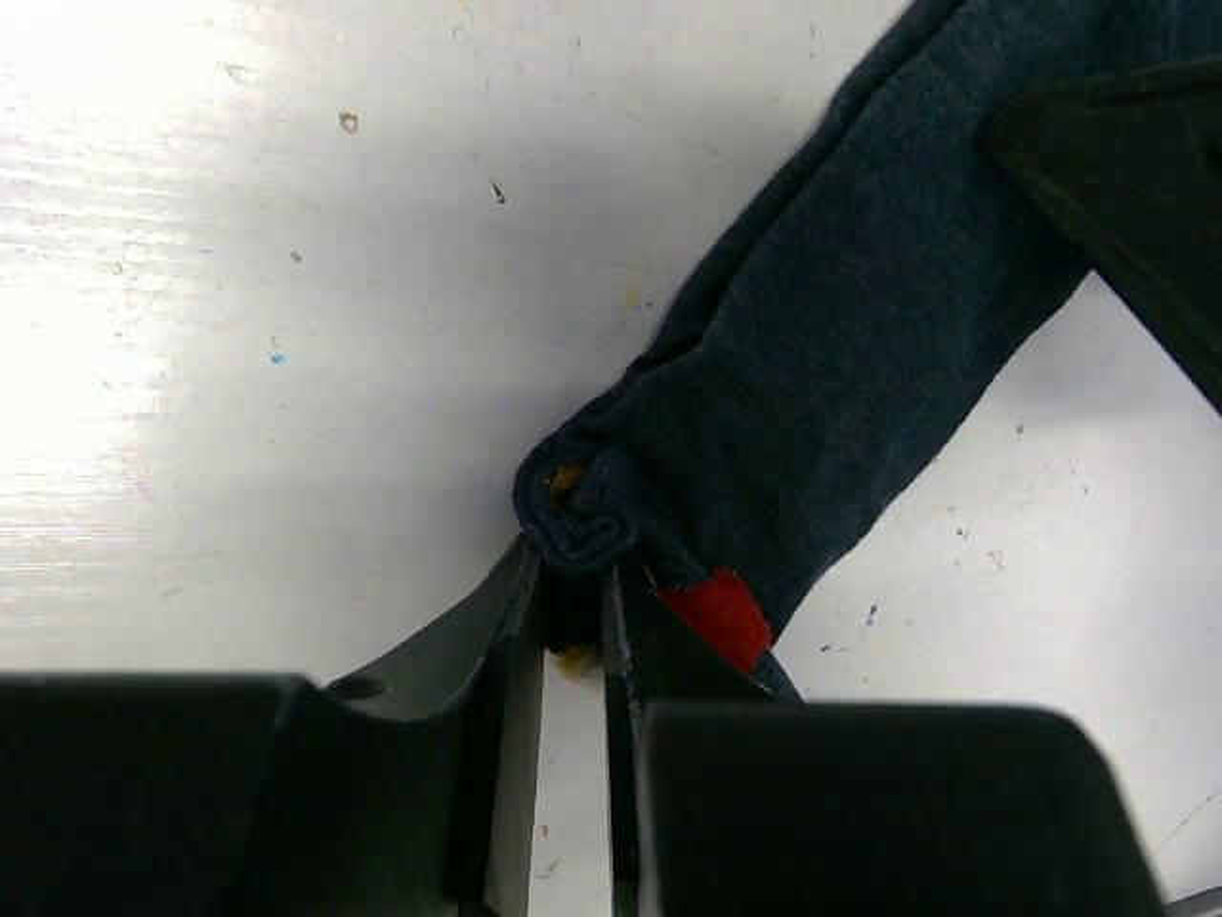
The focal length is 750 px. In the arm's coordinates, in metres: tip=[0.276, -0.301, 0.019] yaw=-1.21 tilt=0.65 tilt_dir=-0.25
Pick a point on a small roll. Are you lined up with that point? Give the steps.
Small roll: pixel (583, 503)
Spot straight below the gripper: (578, 552)
Gap right in the image ≈ 0.001 m
Gap up in the image ≈ 0.010 m
Image right, in the arm's axes = (cos(yaw), sin(yaw)) = (cos(-1.21), sin(-1.21)) = (0.353, -0.936)
Image up, in the arm's axes = (-sin(yaw), cos(yaw)) = (0.936, 0.353)
Move = gap right × image right + gap up × image up = 0.001 × (0.353, -0.936) + 0.010 × (0.936, 0.353) = (0.010, 0.003) m
New position = tip + move = (0.276, -0.301) + (0.010, 0.003) = (0.286, -0.298) m
Length of the move = √(0.010² + 0.003²) = 0.010 m
Lined up (within 0.02 m)? 0.010 < 0.02, so yes
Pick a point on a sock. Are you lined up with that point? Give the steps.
Sock: pixel (858, 344)
Spot straight below the gripper: (578, 552)
Gap right in the image ≈ 0.063 m
Gap up in the image ≈ 0.037 m
Image right, in the arm's axes = (cos(yaw), sin(yaw)) = (cos(-1.21), sin(-1.21)) = (0.353, -0.936)
Image up, in the arm's axes = (-sin(yaw), cos(yaw)) = (0.936, 0.353)
Move = gap right × image right + gap up × image up = 0.063 × (0.353, -0.936) + 0.037 × (0.936, 0.353) = (0.057, -0.046) m
New position = tip + move = (0.276, -0.301) + (0.057, -0.046) = (0.333, -0.347) m
Length of the move = √(0.057² + (-0.046)²) = 0.073 m
Lined up (within 0.02 m)? 0.073 ≥ 0.02, so no
